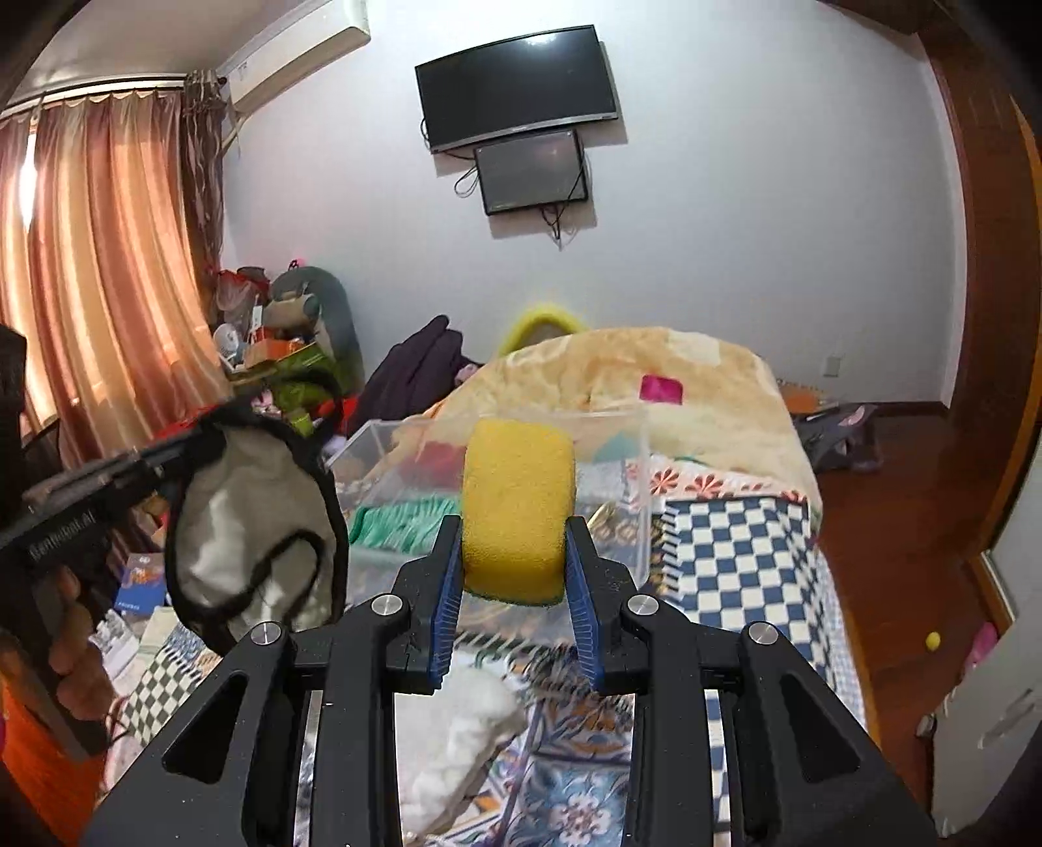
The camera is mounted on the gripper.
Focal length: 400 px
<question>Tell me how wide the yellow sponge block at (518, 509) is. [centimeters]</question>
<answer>3.3</answer>
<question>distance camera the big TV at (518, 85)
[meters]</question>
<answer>1.076</answer>
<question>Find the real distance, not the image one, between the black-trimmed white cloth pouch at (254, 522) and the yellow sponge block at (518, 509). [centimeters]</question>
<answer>12.6</answer>
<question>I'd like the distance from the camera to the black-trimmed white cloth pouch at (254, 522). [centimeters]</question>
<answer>15.4</answer>
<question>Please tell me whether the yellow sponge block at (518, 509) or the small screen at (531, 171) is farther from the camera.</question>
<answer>small screen</answer>
